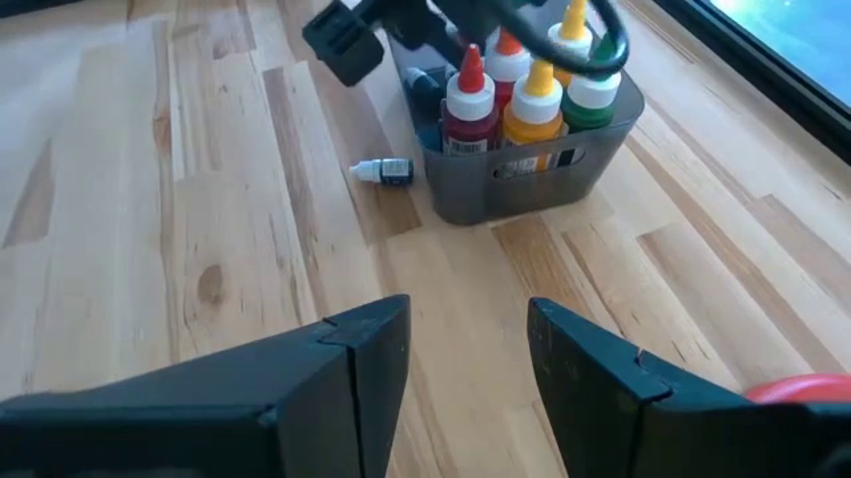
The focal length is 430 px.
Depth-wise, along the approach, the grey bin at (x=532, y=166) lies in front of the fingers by 6.2 in.
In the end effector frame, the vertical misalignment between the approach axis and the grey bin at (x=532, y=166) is 0.3 in up.
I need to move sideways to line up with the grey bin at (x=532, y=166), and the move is 1.9 in to the right.
